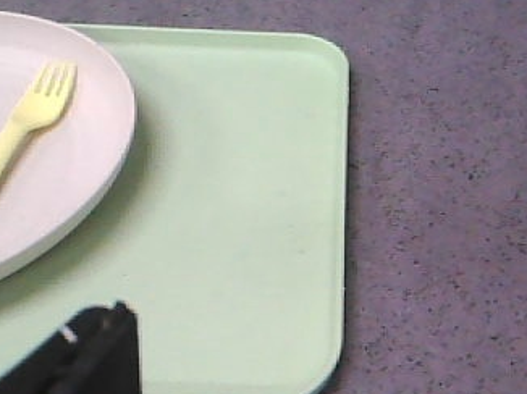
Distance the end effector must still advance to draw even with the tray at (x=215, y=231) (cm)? 25.2 cm.
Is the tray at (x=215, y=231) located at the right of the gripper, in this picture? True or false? False.
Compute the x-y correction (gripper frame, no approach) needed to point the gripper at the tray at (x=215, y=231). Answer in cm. 6.2 cm left, 10.9 cm down.
